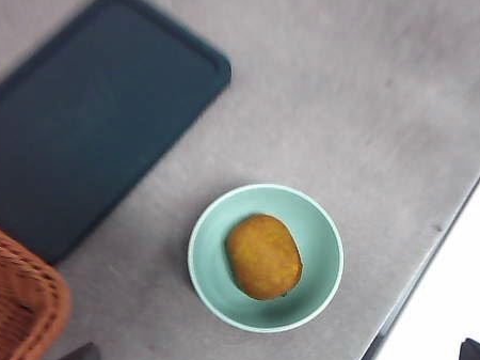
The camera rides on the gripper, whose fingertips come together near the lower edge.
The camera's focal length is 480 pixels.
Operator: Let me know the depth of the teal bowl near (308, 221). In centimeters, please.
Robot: around 41 cm
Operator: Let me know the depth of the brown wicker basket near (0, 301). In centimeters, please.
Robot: around 39 cm
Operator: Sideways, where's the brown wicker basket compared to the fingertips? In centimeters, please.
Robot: 22 cm left
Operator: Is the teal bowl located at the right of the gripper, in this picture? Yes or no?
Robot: yes
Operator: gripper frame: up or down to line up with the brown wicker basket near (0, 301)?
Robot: down
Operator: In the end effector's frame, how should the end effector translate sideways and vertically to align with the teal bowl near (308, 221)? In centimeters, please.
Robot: 2 cm right, 6 cm down
